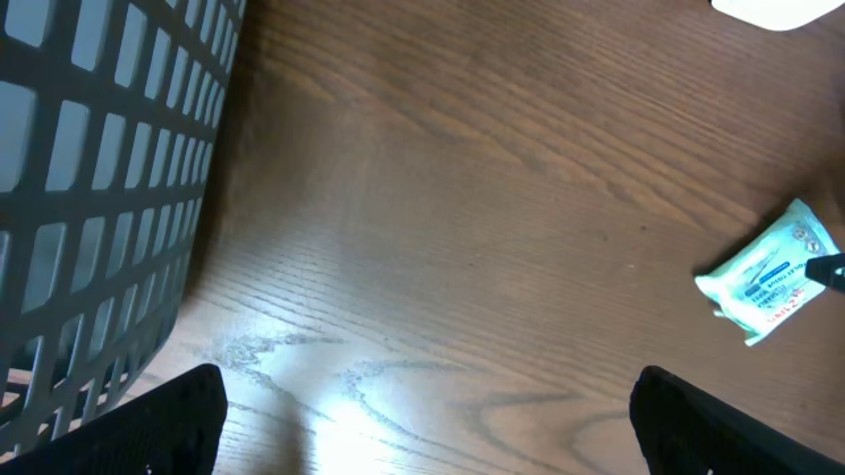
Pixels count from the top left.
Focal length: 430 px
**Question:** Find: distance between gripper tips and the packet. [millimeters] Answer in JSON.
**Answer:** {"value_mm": 430}

